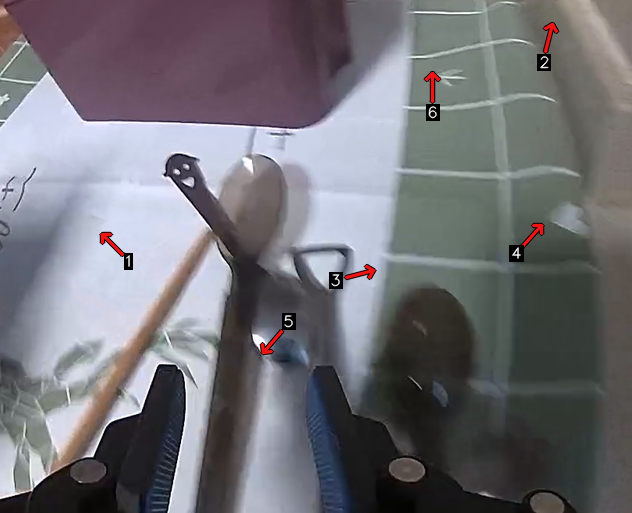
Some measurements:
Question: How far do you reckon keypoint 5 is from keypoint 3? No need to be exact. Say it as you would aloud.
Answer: five centimetres

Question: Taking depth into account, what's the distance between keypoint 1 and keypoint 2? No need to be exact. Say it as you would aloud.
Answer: twenty-seven centimetres

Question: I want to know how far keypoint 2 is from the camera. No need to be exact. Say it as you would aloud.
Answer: twenty-two centimetres

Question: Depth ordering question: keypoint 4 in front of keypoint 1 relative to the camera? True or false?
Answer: true

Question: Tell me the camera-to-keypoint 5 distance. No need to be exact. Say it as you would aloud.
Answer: seventeen centimetres

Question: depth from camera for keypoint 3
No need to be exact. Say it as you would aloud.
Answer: nineteen centimetres

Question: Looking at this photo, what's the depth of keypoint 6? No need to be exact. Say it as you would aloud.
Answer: twenty-five centimetres

